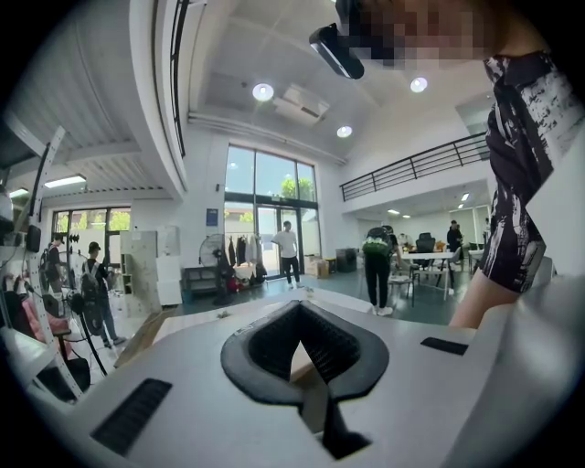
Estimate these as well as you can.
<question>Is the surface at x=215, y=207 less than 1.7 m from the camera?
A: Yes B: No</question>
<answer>B</answer>
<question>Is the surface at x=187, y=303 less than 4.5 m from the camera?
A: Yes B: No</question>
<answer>A</answer>
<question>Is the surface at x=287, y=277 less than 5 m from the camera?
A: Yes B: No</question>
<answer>A</answer>
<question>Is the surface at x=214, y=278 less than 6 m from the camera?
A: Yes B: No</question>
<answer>A</answer>
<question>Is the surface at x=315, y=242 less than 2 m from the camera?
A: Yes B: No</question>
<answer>B</answer>
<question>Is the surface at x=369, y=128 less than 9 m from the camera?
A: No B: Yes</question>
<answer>B</answer>
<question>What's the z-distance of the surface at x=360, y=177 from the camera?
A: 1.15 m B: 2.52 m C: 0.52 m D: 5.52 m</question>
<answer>D</answer>
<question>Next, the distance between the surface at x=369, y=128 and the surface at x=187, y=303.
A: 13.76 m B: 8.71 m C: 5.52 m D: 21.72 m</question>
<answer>B</answer>
